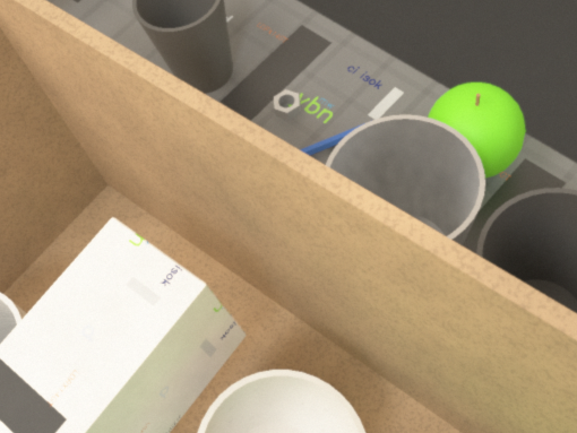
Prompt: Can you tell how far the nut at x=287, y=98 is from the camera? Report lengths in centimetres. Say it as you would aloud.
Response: Sixty centimetres

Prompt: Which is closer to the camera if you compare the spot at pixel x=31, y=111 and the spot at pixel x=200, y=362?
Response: The spot at pixel x=200, y=362

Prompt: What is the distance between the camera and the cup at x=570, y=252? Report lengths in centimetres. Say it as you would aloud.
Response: Forty-six centimetres

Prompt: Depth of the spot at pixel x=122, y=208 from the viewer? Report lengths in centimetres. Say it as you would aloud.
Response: Fifty-seven centimetres

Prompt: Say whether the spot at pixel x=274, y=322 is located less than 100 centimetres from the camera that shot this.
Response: Yep

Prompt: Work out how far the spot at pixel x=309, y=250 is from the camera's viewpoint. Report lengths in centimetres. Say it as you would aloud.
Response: Thirty-eight centimetres

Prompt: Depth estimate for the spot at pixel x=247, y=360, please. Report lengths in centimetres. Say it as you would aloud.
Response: Fifty centimetres

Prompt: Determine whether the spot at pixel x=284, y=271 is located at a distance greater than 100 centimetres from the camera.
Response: Nope

